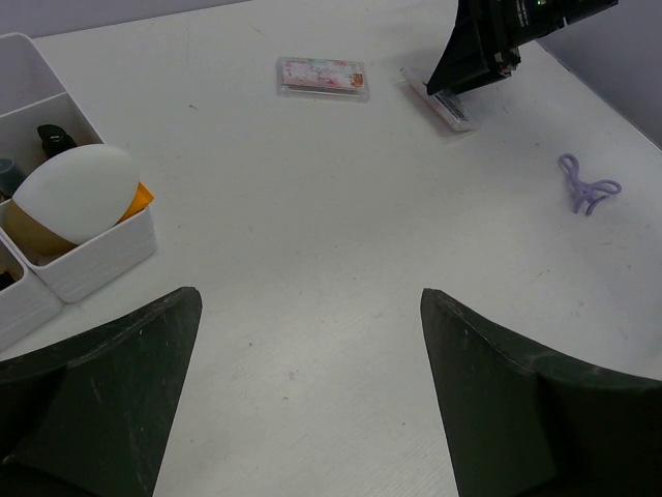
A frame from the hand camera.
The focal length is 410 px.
Q: In this picture, how far from the camera is the box at (x=103, y=252)?
A: About 32cm.
Q: Need depth of the spot at (x=320, y=60) from the camera.
A: About 54cm.
Q: Checking: how far is the box at (x=103, y=252) from the spot at (x=266, y=478)?
A: About 22cm.
Q: Tell me the distance between the spot at (x=498, y=376) and the spot at (x=187, y=81).
A: About 51cm.
Q: How far into the scene is the spot at (x=16, y=132), counting from the camera?
A: About 30cm.
Q: In this image, which is closer: the spot at (x=187, y=81) or the spot at (x=266, y=478)?
A: The spot at (x=266, y=478).
